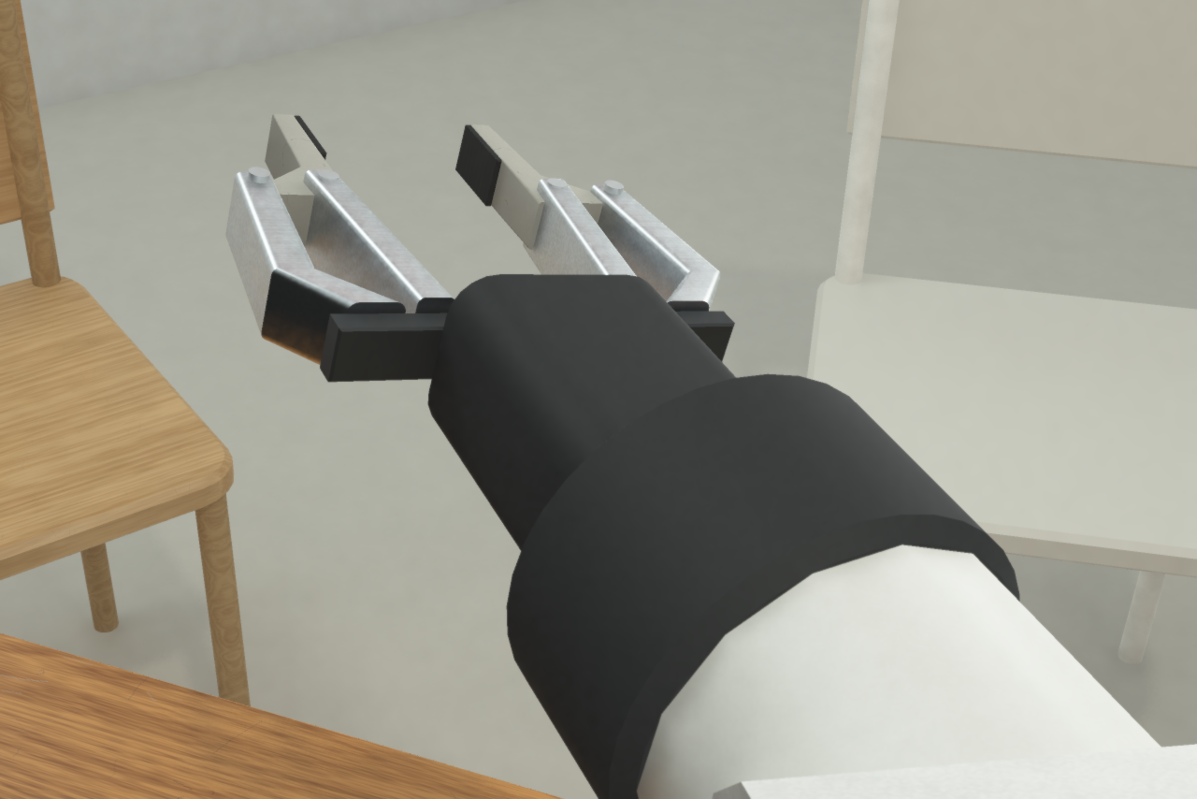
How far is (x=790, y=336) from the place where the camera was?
254.6 centimetres

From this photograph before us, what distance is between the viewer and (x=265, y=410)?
234.0 centimetres

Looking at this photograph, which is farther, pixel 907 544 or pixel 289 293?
pixel 289 293

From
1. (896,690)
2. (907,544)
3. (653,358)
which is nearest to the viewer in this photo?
(896,690)

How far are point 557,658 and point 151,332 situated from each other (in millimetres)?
2341

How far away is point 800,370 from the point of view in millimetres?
2466

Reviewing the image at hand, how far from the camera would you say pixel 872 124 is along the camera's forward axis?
1.653 m

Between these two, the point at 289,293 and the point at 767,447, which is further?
the point at 289,293

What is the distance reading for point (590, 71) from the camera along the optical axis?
3.358 meters

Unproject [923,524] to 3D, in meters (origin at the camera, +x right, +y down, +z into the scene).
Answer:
(0.047, 0.018, 0.242)

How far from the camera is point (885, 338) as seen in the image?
1.667 m

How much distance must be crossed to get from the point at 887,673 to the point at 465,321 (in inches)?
4.79

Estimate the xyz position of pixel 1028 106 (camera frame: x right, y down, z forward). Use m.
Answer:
(0.414, -0.283, 1.629)

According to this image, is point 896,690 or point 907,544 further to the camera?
point 907,544

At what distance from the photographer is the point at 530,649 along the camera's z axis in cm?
26.4

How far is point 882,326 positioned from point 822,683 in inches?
58.67

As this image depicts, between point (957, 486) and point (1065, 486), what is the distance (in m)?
0.096

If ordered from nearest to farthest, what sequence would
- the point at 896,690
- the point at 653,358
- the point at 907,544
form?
the point at 896,690 → the point at 907,544 → the point at 653,358

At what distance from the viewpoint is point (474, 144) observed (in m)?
0.405

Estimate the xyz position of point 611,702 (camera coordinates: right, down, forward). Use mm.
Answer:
(2, 43, 242)

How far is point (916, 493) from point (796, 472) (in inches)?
0.72

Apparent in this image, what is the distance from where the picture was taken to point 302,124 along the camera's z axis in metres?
0.384
